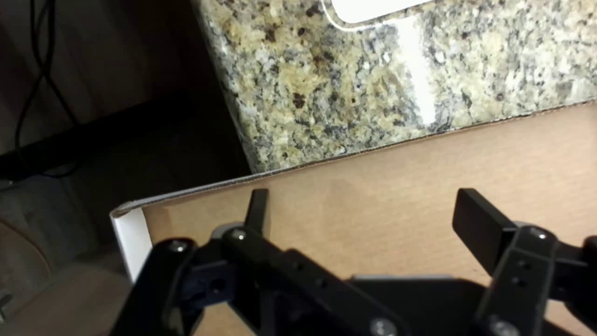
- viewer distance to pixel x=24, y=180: 0.972 meters
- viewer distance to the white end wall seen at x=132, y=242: 0.222 meters
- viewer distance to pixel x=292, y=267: 0.092 meters
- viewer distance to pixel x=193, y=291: 0.109 meters
